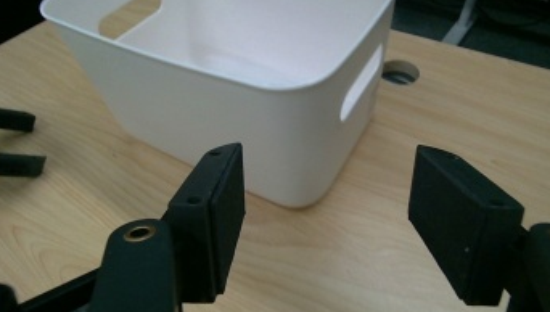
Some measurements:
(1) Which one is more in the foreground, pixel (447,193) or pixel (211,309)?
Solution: In the depth comparison of pixel (447,193) and pixel (211,309), the closer one is pixel (447,193).
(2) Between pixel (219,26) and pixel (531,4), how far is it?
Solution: Straight-line distance, pixel (531,4) to pixel (219,26): 191.3 cm.
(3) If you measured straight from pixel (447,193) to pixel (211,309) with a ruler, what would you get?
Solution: The segment joining pixel (447,193) and pixel (211,309) has a length of 23.4 cm.
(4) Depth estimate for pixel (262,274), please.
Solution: From where the picture was taken, pixel (262,274) is about 28.1 cm away.
